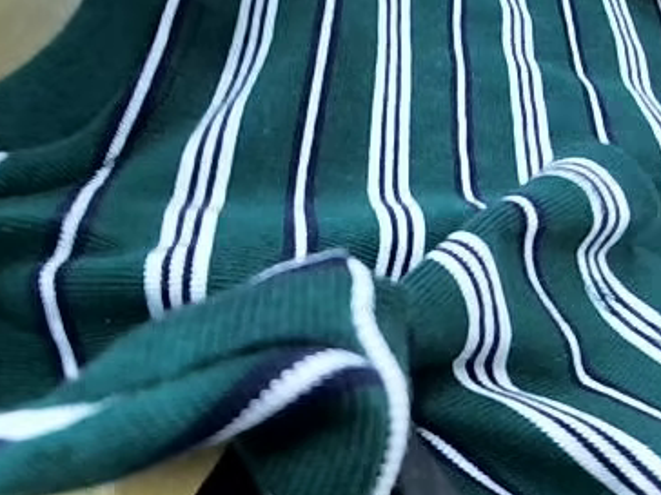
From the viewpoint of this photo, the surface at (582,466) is 10.8cm away.
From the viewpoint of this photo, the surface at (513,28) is 20.1cm away.
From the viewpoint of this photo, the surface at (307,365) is 5.9cm away.
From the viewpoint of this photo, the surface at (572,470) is 10.9cm away.
